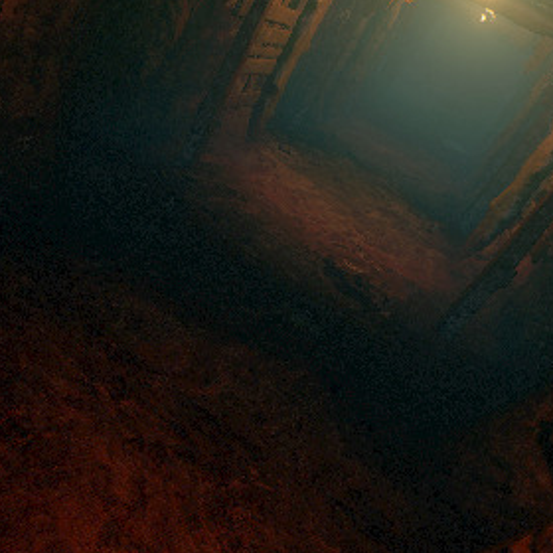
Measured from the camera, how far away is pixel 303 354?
236 inches

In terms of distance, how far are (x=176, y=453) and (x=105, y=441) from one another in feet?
1.69

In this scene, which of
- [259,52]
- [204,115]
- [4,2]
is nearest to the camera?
[4,2]

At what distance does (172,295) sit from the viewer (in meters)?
6.09

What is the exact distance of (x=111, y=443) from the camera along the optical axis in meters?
3.96

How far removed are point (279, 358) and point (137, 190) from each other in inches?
117

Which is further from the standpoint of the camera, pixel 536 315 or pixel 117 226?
pixel 536 315

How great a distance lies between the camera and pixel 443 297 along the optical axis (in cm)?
1003

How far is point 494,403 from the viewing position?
7593 millimetres

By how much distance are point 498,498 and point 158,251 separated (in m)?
3.69

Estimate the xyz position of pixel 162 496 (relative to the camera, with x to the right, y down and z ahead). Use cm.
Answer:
(-71, 137, 381)

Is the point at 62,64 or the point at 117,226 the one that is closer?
the point at 62,64

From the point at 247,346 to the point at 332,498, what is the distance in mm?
1538

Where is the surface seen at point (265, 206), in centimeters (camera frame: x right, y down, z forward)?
(-23, -99, 927)

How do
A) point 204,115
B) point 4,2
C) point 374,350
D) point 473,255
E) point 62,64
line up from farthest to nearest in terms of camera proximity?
1. point 473,255
2. point 204,115
3. point 374,350
4. point 62,64
5. point 4,2

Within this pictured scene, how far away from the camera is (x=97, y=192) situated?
7.12 m

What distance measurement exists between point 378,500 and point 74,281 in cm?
299

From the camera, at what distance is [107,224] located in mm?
6678

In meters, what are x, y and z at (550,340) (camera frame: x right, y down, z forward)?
(2.91, 0.74, 7.87)

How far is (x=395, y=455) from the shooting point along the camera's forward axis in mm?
5526

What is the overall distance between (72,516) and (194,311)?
116 inches

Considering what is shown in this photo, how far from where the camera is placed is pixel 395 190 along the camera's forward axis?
13710 mm

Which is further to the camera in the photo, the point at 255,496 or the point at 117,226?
the point at 117,226
